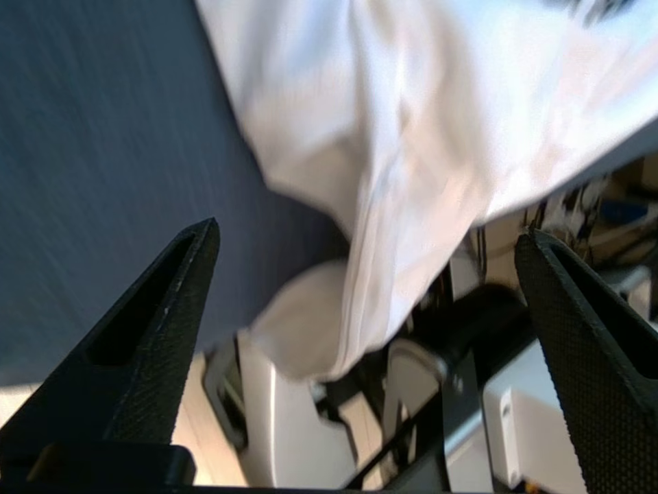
[request] Report the depth value at point [517, 80]. [inches]
[reply] about 8 inches
[request] does point [307, 36] exceed 5 inches in distance from the camera
Yes or no?
[reply] yes
[request] Compute the depth of point [458, 22] in camera coordinates. [inches]
[reply] about 7 inches
[request] Compute the depth of point [326, 66] in camera coordinates. [inches]
[reply] about 6 inches
